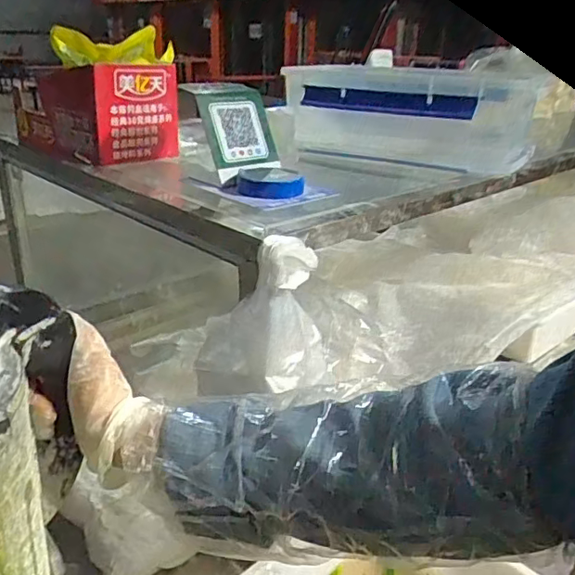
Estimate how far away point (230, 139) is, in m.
0.659
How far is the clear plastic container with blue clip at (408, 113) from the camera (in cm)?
81.6
